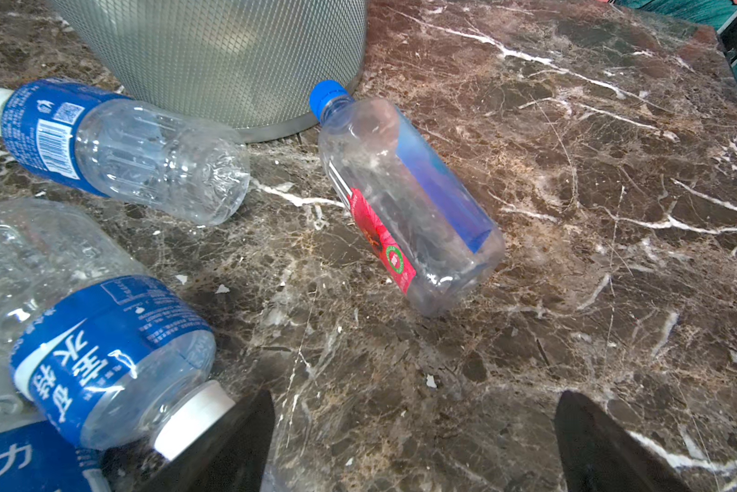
<question>How much left-right adjustment before the fingers are lined up with the white cap at column 195, row 416 in inches?</question>
<answer>left: 3.8</answer>
<question>pointing at the blue-labelled bottle at column 436, row 240: required horizontal and vertical move
I need it in inches.</question>
<answer>right: 0.6 and up: 0.2</answer>
<question>Distance between end-effector fingertips and the white-capped bottle at column 108, row 348 in inches?</question>
<answer>5.3</answer>
